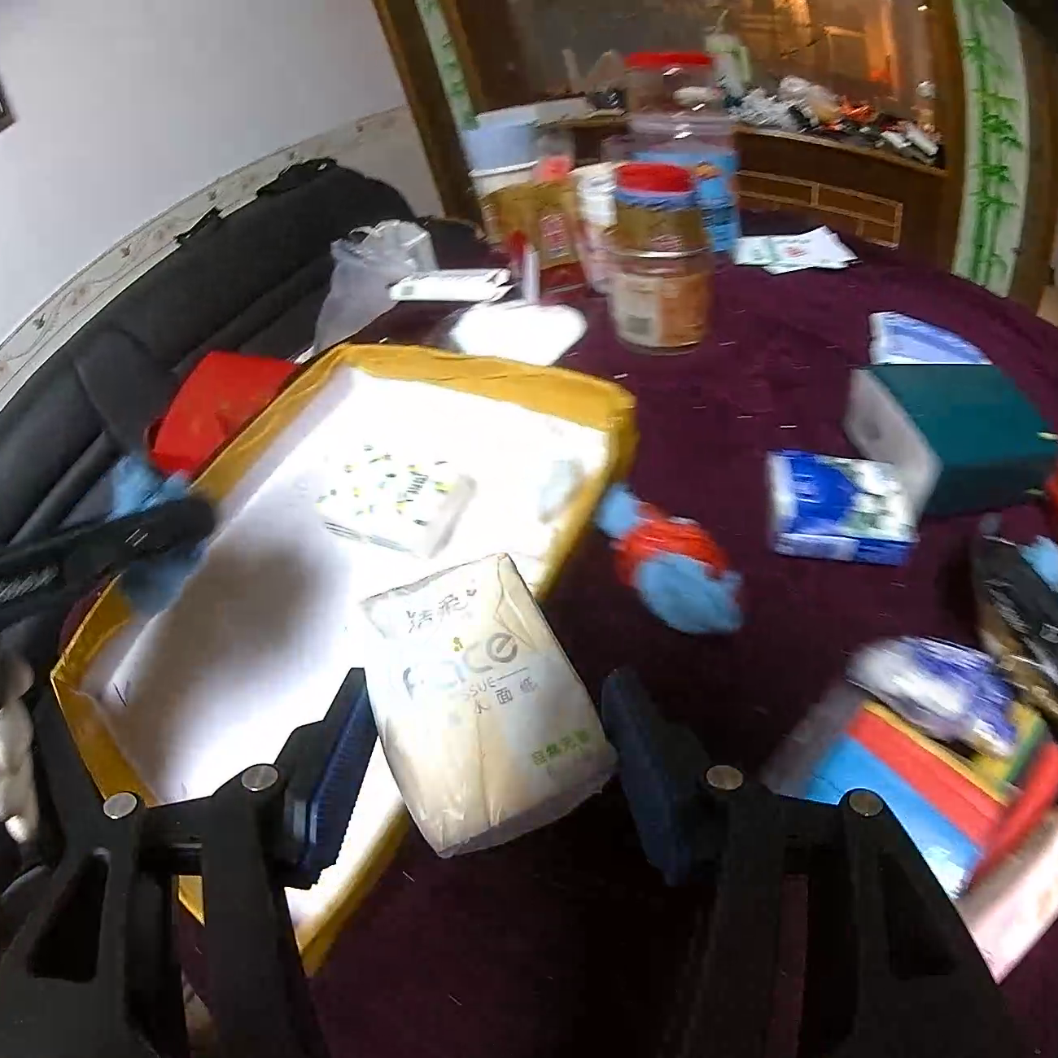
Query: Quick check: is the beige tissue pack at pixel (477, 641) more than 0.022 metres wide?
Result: Yes
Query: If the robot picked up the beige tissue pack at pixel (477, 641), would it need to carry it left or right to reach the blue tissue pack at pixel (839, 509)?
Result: Right
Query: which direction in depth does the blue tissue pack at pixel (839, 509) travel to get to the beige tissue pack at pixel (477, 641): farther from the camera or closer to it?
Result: Closer
